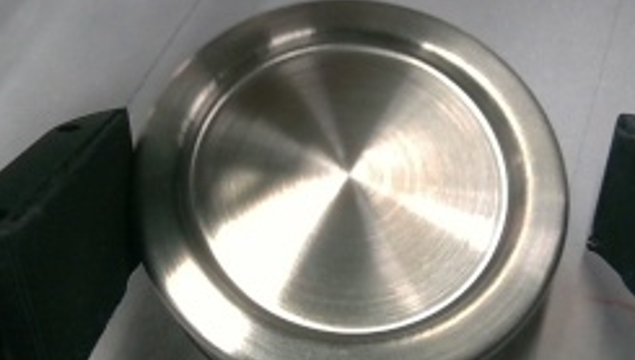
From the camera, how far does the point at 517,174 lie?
0.091 meters

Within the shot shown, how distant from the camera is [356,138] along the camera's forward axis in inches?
3.75

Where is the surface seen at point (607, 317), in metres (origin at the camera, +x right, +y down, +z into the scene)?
(0.053, 0.025, 0.100)

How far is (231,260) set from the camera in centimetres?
8.6

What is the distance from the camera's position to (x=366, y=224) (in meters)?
0.089

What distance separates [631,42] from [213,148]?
98mm

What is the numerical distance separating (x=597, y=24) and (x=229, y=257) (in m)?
0.101

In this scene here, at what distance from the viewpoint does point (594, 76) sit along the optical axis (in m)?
0.123

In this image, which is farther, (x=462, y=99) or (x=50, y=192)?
(x=462, y=99)

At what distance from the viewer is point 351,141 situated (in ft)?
0.312

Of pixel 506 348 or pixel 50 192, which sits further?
pixel 506 348

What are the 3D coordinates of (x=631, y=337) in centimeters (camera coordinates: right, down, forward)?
(5.6, 2.8, 9.8)

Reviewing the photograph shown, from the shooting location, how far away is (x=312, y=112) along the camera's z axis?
9.7 cm

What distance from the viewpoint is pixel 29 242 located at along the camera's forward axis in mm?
64

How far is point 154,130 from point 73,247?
0.081 ft

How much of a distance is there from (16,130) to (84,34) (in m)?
0.027

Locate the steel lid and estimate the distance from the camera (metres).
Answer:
(353, 195), 0.091 metres
